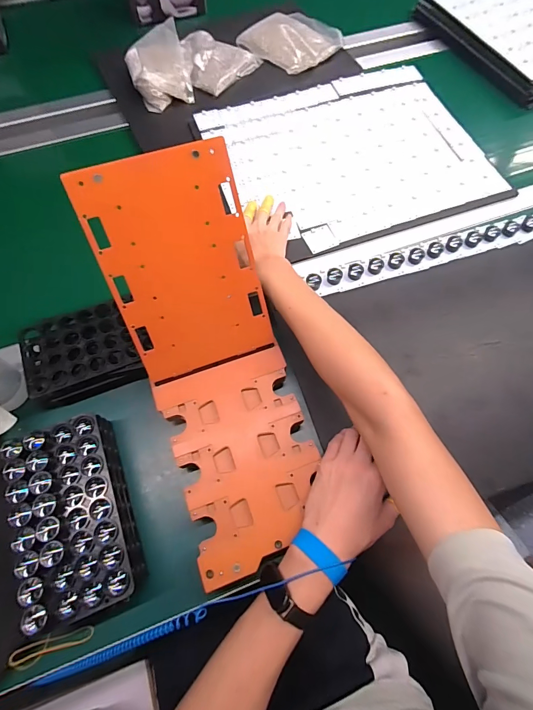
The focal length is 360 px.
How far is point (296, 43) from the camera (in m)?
0.723
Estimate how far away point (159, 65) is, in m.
0.671
